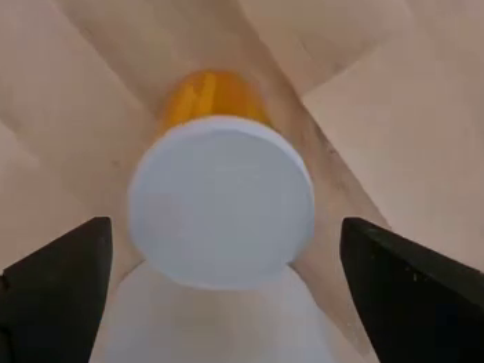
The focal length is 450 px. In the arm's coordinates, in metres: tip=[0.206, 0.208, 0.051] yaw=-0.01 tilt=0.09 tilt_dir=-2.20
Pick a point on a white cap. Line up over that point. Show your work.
White cap: pixel (222, 202)
Where the gripper would land: (233, 235)
Gap right in the image ≈ -0.004 m
Gap up in the image ≈ 0.015 m
Image right, in the arm's axes = (cos(yaw), sin(yaw)) = (cos(-0.01), sin(-0.01)) = (1.000, -0.010)
Image up, in the arm's axes = (-sin(yaw), cos(yaw)) = (0.010, 1.000)
Move = gap right × image right + gap up × image up = -0.004 × (1.000, -0.010) + 0.015 × (0.010, 1.000) = (-0.004, 0.015) m
Target = tip + move = (0.206, 0.208) + (-0.004, 0.015) = (0.202, 0.223) m
Length of the move = √((-0.004)² + 0.015²) = 0.016 m
Lined up already (within 0.02 m)? 0.016 < 0.02, so yes
